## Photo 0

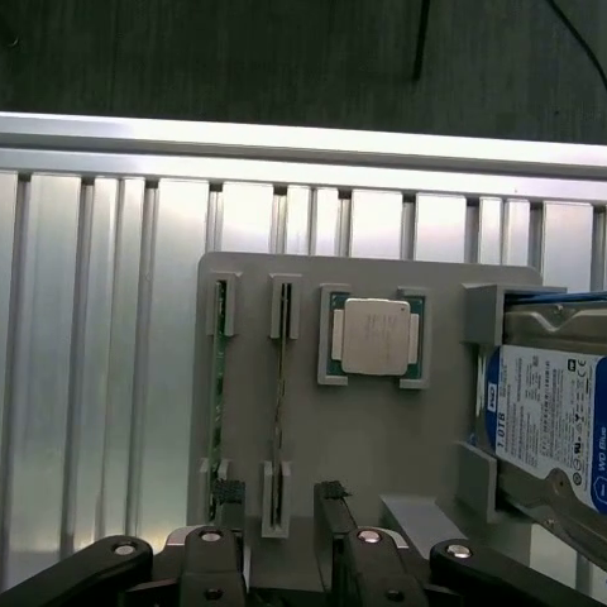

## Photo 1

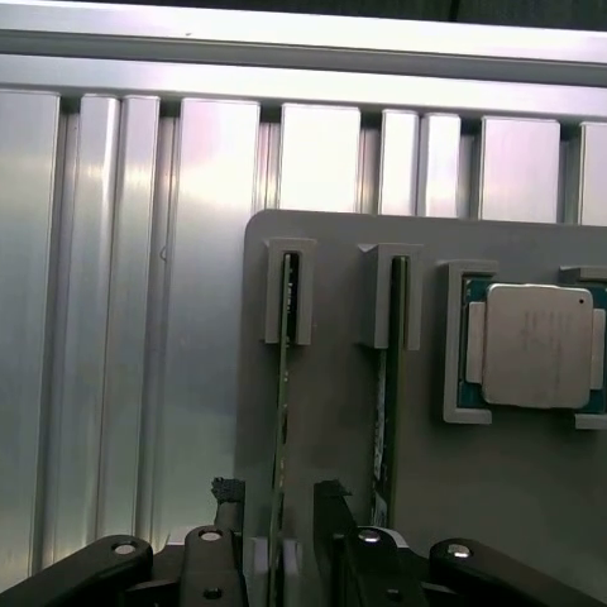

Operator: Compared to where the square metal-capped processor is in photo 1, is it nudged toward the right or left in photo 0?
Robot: Left.
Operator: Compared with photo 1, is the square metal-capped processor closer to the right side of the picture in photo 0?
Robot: No.
